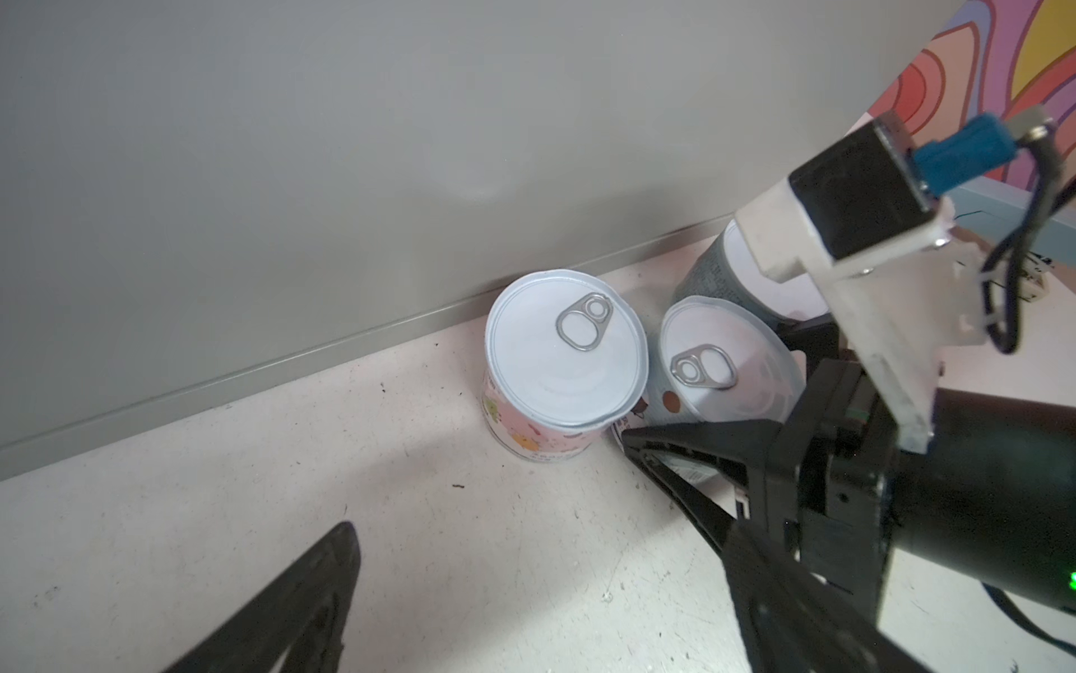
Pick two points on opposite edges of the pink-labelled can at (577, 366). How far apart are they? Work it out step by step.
True size ≈ 7.2 cm
Edge pixels: (487, 363), (647, 369)
Size in pixels = √((647 − 487)² + (369 − 363)²) = 160 px
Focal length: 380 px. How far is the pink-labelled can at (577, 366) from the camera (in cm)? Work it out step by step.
Depth = focal length × true size / size in pixels = 380 × 7.2 / 160 = 17.1 cm
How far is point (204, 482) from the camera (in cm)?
17.0
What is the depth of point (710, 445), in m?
0.14
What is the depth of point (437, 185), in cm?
14.2
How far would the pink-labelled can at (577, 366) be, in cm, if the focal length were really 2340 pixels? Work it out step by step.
Depth = focal length × true size / size in pixels = 2340 × 7.2 / 160 = 105.3 cm
